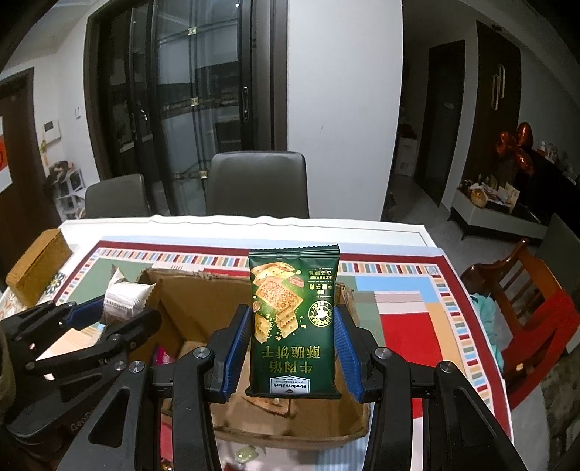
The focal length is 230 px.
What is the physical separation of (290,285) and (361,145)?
1.199m

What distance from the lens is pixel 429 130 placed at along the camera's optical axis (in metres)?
2.494

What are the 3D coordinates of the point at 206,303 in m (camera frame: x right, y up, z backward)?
(-0.097, -0.079, -0.245)

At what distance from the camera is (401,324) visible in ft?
1.078

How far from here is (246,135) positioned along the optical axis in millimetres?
1256

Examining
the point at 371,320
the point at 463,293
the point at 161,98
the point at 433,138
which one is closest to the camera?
the point at 371,320

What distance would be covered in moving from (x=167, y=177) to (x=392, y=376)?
1.740 meters

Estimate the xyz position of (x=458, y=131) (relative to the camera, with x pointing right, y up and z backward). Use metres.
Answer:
(1.820, 1.169, -1.790)

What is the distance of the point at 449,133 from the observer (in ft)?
6.551

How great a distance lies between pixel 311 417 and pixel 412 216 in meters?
2.292

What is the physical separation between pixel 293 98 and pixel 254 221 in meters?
0.806

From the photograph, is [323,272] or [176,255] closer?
[323,272]

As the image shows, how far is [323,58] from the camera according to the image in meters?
0.877

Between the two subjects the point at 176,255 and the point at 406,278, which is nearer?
the point at 406,278

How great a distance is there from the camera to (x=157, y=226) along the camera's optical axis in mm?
588

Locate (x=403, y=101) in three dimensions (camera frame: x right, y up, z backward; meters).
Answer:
(1.750, 2.110, -2.785)

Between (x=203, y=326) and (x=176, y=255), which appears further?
(x=176, y=255)

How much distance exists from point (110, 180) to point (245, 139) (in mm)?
819

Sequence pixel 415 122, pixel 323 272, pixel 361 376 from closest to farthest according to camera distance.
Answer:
1. pixel 361 376
2. pixel 323 272
3. pixel 415 122

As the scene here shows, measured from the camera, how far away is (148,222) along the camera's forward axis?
61.2 cm

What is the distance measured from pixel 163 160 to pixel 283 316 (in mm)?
1662

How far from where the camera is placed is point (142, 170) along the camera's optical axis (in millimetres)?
1505

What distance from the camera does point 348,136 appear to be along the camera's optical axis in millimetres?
1107
